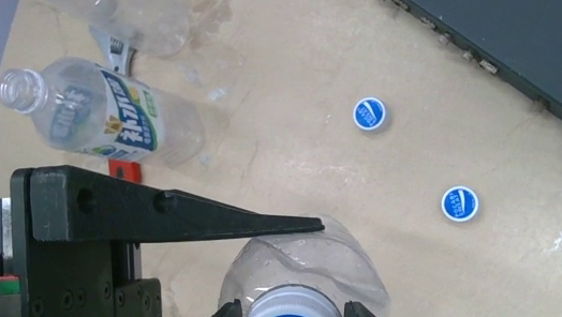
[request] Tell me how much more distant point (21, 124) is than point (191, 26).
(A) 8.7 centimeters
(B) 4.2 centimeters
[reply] A
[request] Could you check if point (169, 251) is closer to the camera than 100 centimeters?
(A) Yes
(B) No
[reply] A
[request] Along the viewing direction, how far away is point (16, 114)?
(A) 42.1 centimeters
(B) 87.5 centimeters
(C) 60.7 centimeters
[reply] C
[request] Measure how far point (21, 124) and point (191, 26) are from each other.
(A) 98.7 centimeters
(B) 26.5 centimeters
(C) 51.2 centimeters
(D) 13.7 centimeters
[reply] B
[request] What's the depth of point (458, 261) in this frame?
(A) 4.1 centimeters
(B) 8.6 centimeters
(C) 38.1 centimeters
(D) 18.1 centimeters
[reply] C
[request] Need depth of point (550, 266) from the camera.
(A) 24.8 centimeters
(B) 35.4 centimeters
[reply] B
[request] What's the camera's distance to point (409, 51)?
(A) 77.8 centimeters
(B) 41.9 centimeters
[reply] B
